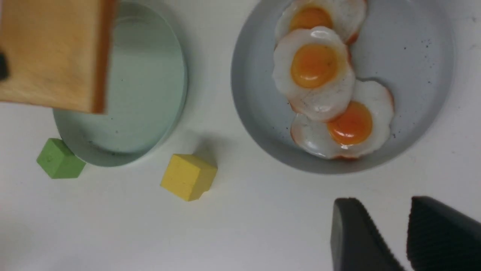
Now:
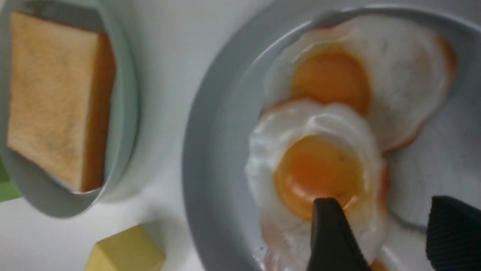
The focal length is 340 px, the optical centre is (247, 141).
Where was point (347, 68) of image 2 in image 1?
[318, 11]
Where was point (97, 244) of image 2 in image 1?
[173, 155]
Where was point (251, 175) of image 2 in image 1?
[277, 77]
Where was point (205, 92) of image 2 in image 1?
[241, 43]
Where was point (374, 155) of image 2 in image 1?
[340, 42]
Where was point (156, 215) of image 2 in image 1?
[207, 141]
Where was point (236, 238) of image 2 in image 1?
[269, 128]
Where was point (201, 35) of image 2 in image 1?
[229, 22]
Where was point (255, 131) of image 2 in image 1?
[276, 52]
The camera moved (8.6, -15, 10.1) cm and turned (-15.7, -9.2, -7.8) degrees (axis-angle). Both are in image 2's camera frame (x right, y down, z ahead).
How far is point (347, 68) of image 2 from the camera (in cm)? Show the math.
Match in image 1: (318, 11)
Lens distortion: small
Corrected for the turn = (318, 11) rotated by (15.7, 9.2, 7.8) degrees = (424, -105)
Disparity in y = -105 - 68 = -173 px
Pixels from centre = -105 - 141 = -246 px
Depth = (focal length · move down - pixels from centre · move ahead) / disparity = (340 · (-15) - (-246) · 10.1) / (-173) = (-5100 - (-2484.6)) / (-173) = -2615.4 / (-173) = 15.1 cm
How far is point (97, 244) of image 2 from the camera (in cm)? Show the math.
Match in image 1: (173, 155)
Lens distortion: small
Corrected for the turn = (173, 155) rotated by (15.7, 9.2, 7.8) degrees = (233, 55)
Disparity in y = 55 - 244 = -189 px
Pixels from centre = 55 - 141 = -86 px
Depth = (focal length · move down - pixels from centre · move ahead) / disparity = (340 · (-15) - (-86) · 10.1) / (-189) = (-5100 - (-868.6)) / (-189) = -4231.4 / (-189) = 22.4 cm
